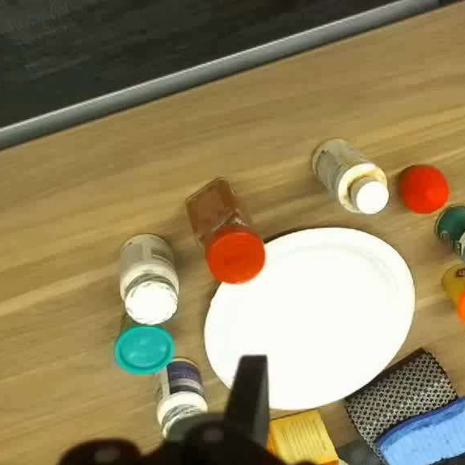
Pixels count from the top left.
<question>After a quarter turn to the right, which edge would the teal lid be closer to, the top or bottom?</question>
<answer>top</answer>
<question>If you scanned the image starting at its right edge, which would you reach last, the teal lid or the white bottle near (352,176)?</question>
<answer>the teal lid</answer>
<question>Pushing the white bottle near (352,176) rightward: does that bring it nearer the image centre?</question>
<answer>no</answer>
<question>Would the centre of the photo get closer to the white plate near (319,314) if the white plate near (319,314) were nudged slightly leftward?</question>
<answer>yes</answer>
